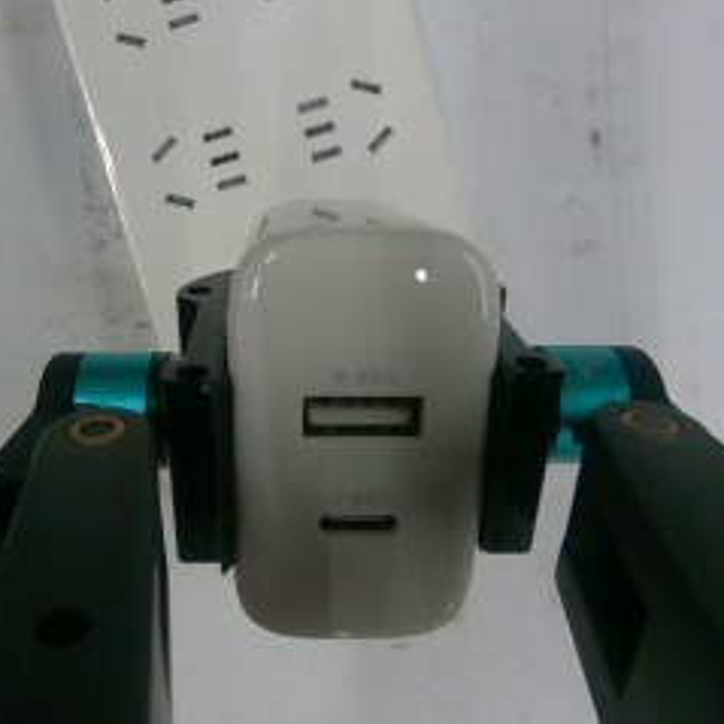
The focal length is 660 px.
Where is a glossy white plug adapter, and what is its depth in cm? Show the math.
Pixel: (365, 301)
Edges: (234, 419), (486, 419)
Span in pixels = 486 - 234 = 252 px
Actual span ≈ 3.4 cm
Distance from the camera = focal length * actual span / span in pixels = 660 * 3.4 / 252 = 8.9 cm
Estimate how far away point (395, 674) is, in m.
0.21
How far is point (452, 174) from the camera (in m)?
0.17
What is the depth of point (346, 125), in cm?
16.8
